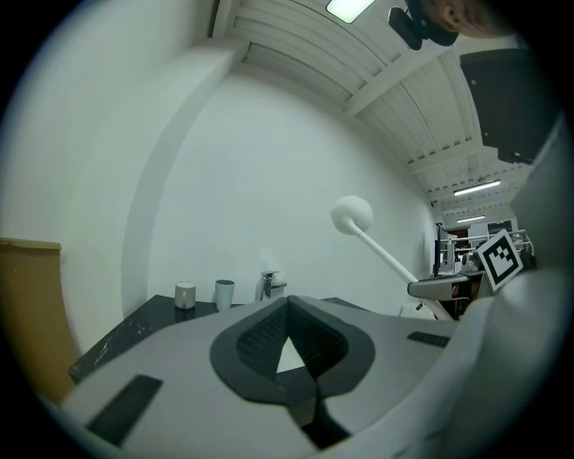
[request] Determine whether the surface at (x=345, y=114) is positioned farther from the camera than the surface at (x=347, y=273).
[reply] Yes
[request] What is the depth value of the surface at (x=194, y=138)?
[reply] 58.0 cm
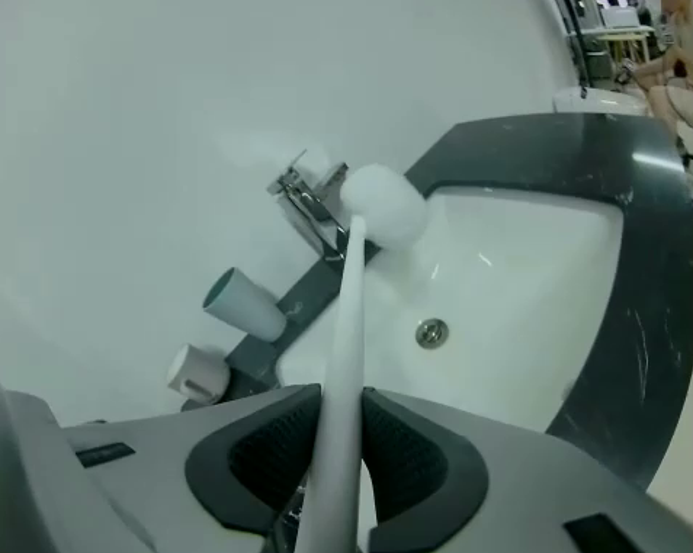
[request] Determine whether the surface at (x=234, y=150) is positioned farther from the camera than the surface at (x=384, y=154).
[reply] No
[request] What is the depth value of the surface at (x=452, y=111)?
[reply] 47.4 cm
